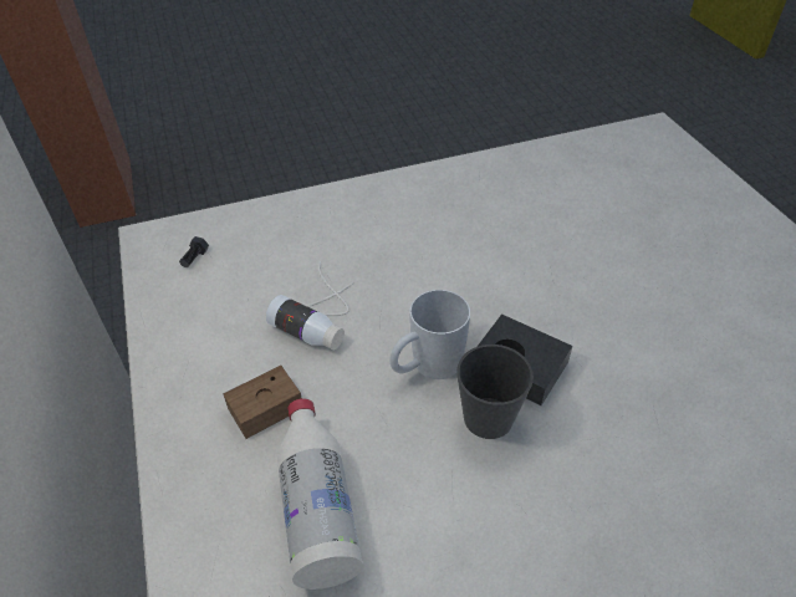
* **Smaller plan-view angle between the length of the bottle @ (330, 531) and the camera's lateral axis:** 77 deg
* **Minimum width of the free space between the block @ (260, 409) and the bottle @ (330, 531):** 1.4cm
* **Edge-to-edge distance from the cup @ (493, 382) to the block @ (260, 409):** 18.6cm
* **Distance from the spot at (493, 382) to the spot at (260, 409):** 27.5cm
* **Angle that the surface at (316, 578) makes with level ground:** 90 deg
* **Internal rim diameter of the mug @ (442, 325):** 6.8cm
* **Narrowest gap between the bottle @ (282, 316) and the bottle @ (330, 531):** 9.8cm
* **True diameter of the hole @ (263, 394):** 1.9cm
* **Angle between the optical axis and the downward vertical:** 44 deg
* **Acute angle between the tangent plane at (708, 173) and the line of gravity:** 90 deg
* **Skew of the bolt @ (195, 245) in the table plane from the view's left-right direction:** 70 deg
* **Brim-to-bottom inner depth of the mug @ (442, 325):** 8.9cm
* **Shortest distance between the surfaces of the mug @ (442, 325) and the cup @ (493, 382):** 2.7cm
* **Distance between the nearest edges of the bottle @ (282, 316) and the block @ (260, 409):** 5.5cm
